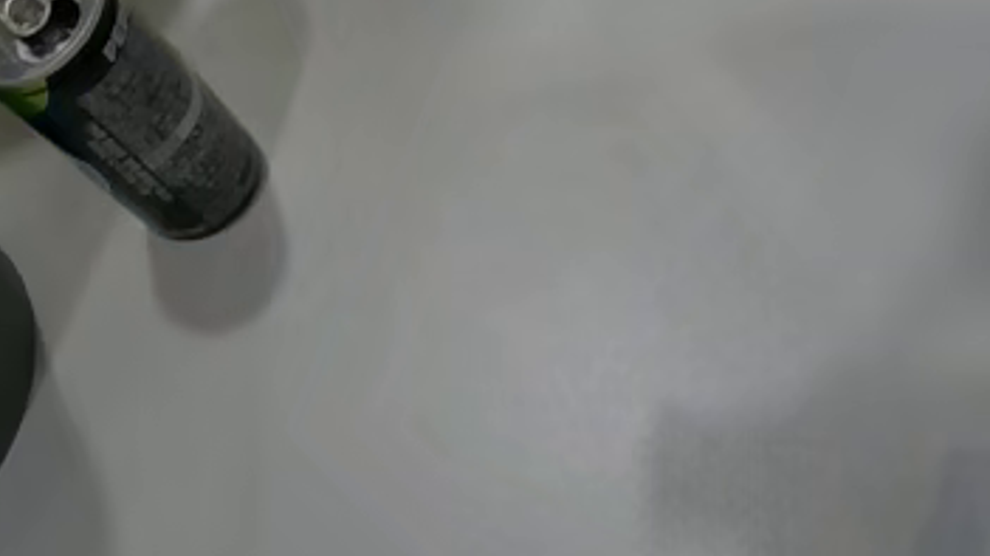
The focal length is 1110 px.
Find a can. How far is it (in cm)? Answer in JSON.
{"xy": [52, 32], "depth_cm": 32.9}
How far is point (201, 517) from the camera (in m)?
0.381
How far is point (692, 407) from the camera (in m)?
0.356
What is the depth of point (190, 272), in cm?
41.2
